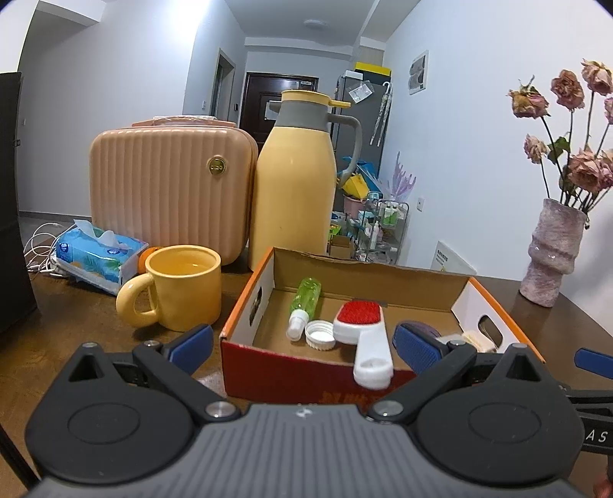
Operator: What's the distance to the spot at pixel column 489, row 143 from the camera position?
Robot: Measured from the camera, the spot at pixel column 489, row 143 is 1039 millimeters away.
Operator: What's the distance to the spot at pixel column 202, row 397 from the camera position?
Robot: Measured from the camera, the spot at pixel column 202, row 397 is 64 millimeters away.
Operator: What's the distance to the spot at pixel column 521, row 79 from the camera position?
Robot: Measured from the camera, the spot at pixel column 521, row 79 is 744 millimeters away.
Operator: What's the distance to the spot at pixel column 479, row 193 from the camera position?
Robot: Measured from the camera, the spot at pixel column 479, row 193 is 1133 millimeters away.
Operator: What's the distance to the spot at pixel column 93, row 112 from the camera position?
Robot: Measured from the camera, the spot at pixel column 93, row 112 is 2097 millimeters away.
